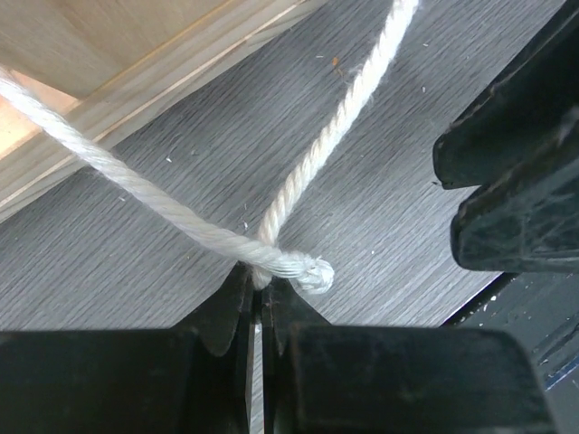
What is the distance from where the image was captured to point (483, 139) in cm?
10.2

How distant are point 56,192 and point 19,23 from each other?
17.9 centimetres

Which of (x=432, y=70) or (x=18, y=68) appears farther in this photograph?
(x=432, y=70)

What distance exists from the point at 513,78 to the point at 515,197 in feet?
0.131

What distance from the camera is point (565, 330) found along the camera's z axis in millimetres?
229

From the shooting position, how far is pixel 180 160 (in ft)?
0.700

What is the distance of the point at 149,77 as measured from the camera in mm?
101

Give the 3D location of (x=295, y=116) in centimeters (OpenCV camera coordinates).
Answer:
(0.3, -5.5, 21.4)

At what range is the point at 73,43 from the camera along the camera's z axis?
7.0 cm

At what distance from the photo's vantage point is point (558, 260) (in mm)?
75

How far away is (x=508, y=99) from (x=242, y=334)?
8.2 centimetres

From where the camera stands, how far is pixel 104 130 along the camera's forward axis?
116 millimetres

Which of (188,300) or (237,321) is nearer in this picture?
(237,321)

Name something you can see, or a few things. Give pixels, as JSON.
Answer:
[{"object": "white twisted cord", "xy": [151, 194]}]

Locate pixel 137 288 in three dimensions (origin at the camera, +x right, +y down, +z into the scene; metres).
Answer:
(-0.087, 0.041, 0.218)

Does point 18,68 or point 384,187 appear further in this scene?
point 384,187

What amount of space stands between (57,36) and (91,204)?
0.543 feet

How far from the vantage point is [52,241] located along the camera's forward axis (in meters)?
0.214
